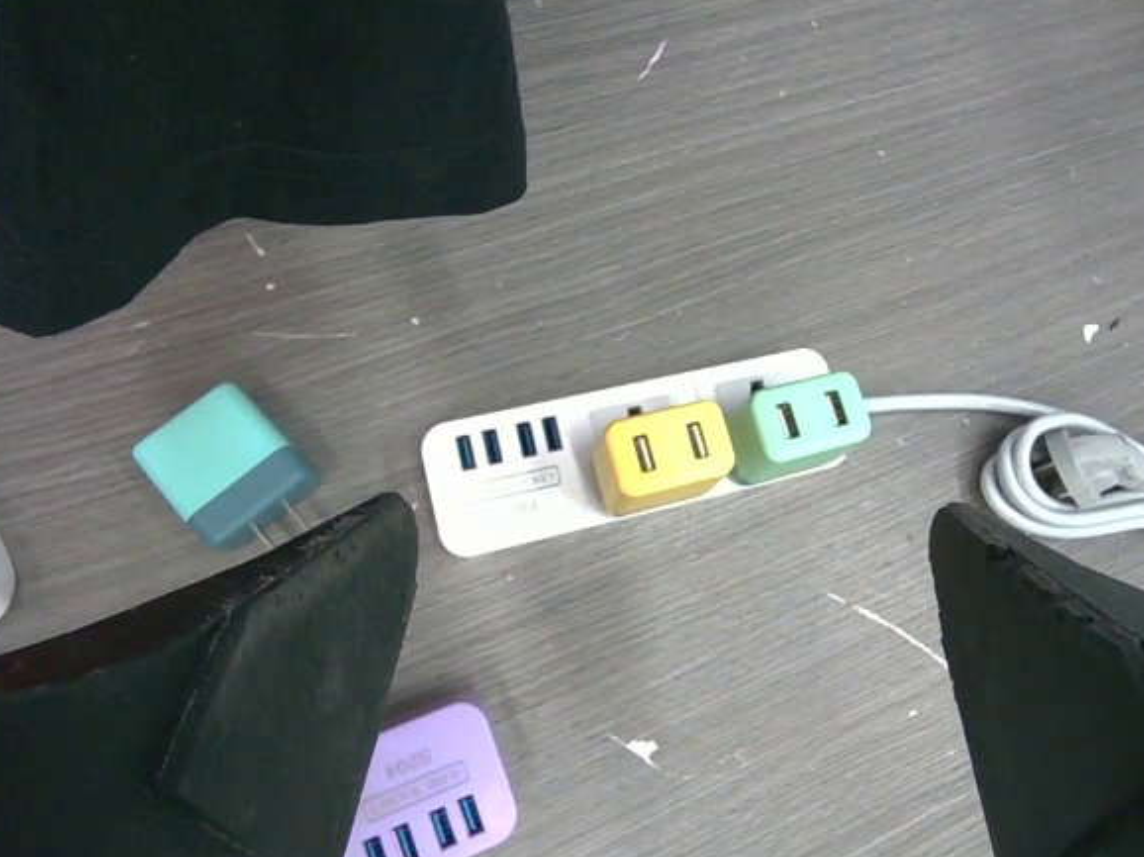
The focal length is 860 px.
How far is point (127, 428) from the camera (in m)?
0.309
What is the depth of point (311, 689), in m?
0.106
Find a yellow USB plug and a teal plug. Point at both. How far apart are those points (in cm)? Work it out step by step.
Yellow USB plug: pixel (664, 458), depth ≈ 27.1 cm
Teal plug: pixel (220, 462), depth ≈ 28.9 cm
Difference in the image plane ≈ 15.1 cm
Depth difference = 28.9 − 27.1 = 1.8 cm
Straight-line distance = √(difference in the image plane² + depth difference²) = √(15.1² + 1.8²) = 15.2 cm
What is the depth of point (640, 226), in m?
0.367
